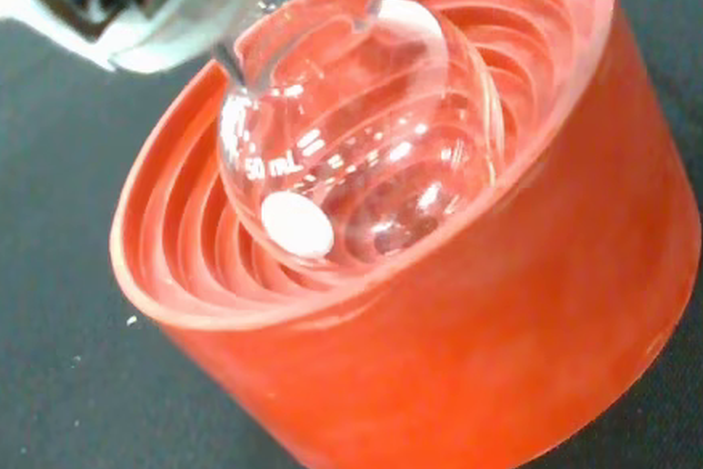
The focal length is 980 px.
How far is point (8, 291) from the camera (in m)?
0.299
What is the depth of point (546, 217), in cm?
13.6
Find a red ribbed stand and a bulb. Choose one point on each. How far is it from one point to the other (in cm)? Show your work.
Red ribbed stand: pixel (422, 371), depth ≈ 14.6 cm
Bulb: pixel (361, 126), depth ≈ 15.8 cm
Gap in the image plane ≈ 4.1 cm
Depth gap = 15.8 - 14.6 = 1.2 cm
Straight-line distance = √(gap in the image plane² + depth gap²) = √(4.1² + 1.2²) = 4.3 cm
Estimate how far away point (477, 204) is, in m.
0.131
